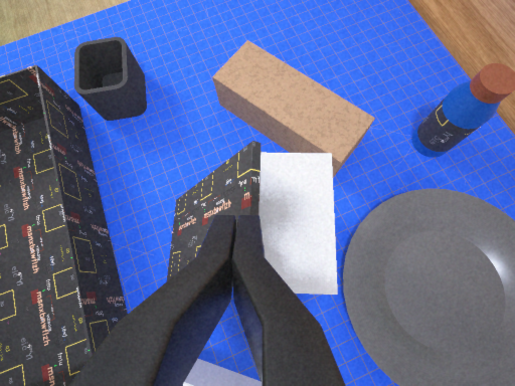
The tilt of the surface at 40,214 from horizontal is 0°.
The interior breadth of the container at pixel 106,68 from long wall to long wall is 2 in.
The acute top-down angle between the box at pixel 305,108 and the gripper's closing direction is 38°.
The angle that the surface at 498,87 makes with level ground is 1°.
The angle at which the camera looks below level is 73°.
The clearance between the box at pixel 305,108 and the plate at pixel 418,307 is 2 in.
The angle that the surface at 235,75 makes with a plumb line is 90°.
